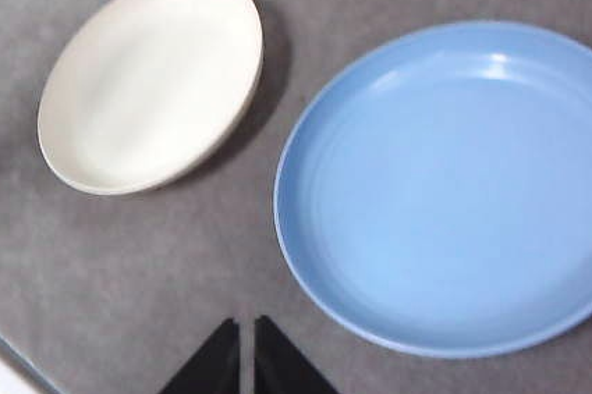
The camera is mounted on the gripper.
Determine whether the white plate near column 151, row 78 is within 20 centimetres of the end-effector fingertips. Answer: no
